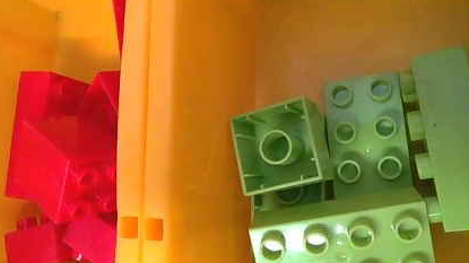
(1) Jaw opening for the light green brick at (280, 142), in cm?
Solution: 3.4
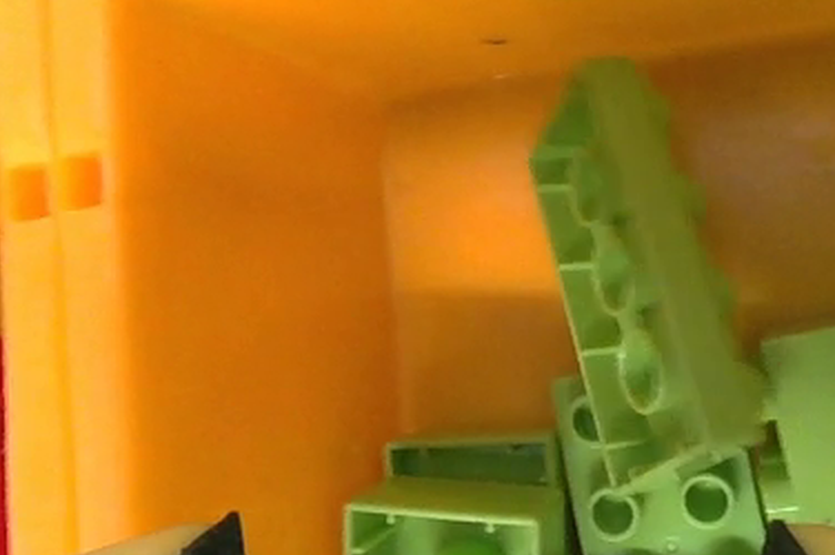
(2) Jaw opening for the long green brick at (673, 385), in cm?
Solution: 2.4
